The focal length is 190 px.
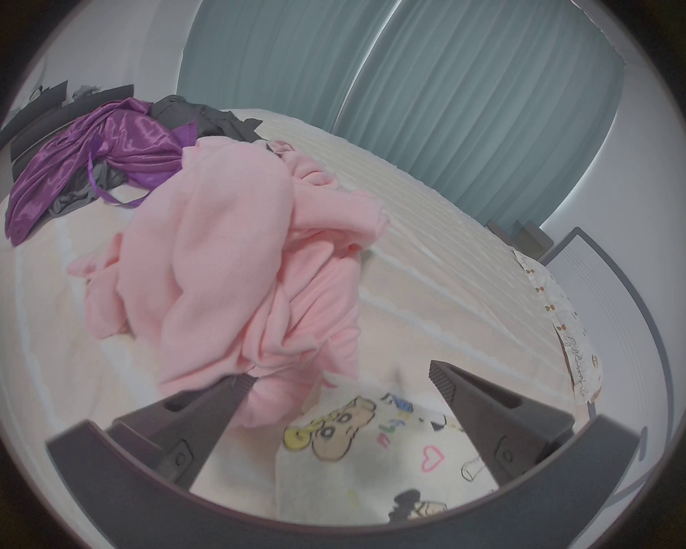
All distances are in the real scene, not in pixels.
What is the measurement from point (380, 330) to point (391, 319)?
1.9 cm

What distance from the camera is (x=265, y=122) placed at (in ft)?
1.76

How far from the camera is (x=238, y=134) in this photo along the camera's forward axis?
169mm

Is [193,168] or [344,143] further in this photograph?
[344,143]

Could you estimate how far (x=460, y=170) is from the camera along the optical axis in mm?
977

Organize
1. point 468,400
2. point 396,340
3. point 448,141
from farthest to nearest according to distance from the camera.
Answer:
point 448,141, point 396,340, point 468,400

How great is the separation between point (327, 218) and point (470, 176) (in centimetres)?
137.2

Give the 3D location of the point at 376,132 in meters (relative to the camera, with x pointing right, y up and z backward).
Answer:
(0.217, 0.887, -0.971)

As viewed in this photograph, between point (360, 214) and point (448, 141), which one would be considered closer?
point (360, 214)

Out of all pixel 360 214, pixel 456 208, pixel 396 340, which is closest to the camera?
pixel 360 214

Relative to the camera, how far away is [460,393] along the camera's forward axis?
0.200ft

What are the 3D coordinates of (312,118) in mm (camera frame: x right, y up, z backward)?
(-191, 1024, -985)

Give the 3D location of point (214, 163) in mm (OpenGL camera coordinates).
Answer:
(-58, 50, -67)

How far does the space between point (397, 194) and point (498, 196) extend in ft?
3.79

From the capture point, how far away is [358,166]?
19.32 inches

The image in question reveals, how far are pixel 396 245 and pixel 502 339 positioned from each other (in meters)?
0.23

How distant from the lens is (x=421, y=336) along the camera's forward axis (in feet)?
0.53

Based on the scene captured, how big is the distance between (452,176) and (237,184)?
1.37 meters

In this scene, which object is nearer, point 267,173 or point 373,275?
point 267,173

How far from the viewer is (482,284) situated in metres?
0.31

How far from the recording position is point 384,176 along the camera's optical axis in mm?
538

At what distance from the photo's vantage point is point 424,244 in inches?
11.81

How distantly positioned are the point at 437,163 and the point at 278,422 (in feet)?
4.50
